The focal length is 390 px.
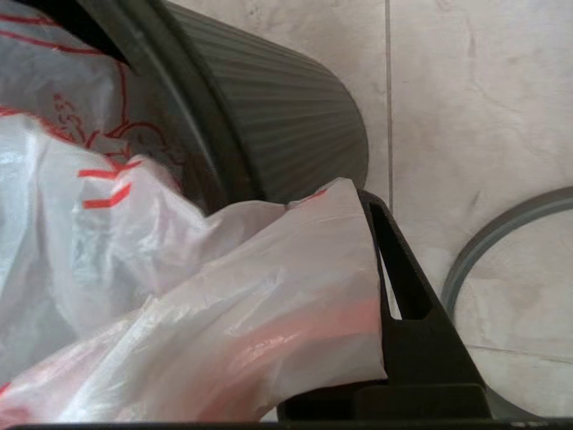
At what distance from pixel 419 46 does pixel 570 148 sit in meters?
0.132

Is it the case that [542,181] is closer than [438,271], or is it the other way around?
[542,181]

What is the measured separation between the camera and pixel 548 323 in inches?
11.78

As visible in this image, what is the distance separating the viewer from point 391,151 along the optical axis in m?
0.308

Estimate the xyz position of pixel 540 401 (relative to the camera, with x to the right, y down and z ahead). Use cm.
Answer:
(23.3, 17.2, 32.4)

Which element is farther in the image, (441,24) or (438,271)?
(438,271)

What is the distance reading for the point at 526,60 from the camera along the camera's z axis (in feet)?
0.809

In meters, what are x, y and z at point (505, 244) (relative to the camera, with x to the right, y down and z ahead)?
(0.179, 0.024, 0.293)

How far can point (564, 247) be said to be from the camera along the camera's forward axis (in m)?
0.276

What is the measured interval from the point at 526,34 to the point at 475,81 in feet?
0.140

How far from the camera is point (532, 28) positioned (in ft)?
0.785

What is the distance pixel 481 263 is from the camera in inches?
12.05

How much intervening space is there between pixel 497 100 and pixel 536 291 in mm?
160

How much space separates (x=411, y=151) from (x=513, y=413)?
277 millimetres

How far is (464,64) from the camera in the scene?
0.865 ft

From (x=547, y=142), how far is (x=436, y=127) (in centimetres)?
8.0

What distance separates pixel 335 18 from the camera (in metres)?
0.294

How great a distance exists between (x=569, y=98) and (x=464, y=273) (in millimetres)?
154

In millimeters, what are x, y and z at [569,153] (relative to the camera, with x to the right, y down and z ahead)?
(204, -44, 254)

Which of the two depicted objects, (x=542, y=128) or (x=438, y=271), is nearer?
(x=542, y=128)

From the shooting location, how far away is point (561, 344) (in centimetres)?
30.1
